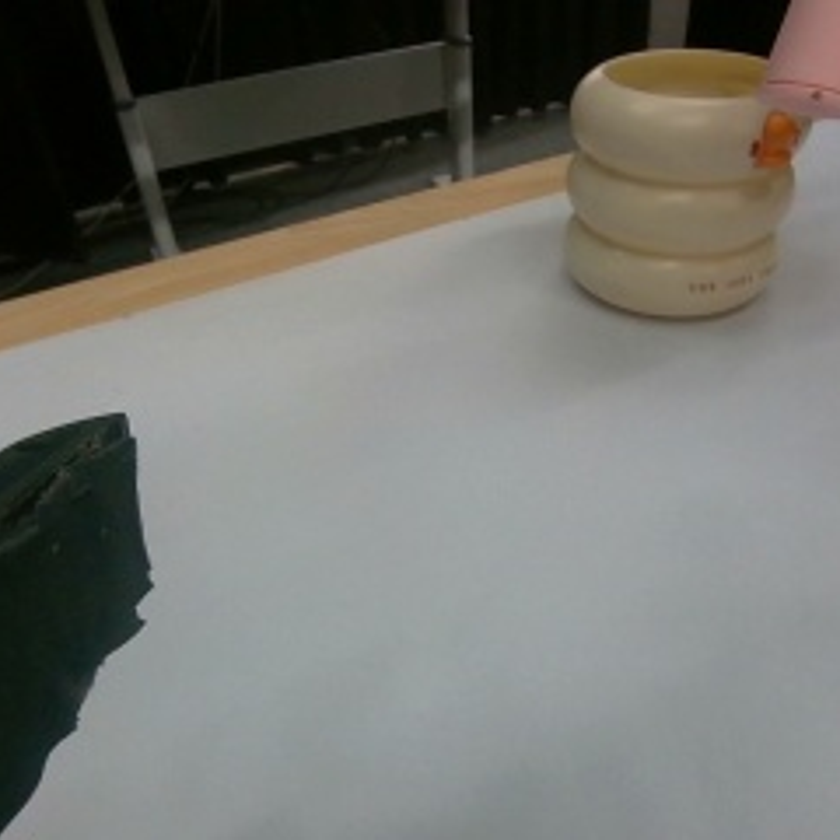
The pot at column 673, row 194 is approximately 9.6 cm in width.
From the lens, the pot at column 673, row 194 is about 31.8 cm away.
